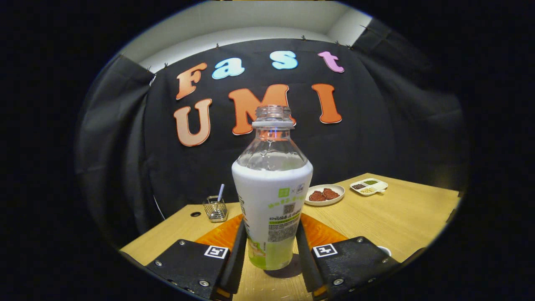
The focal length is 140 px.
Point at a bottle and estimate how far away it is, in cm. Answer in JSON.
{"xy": [271, 200], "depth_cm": 8.2}
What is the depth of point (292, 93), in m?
0.688
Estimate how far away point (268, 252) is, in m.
0.106
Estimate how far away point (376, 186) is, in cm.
44.4
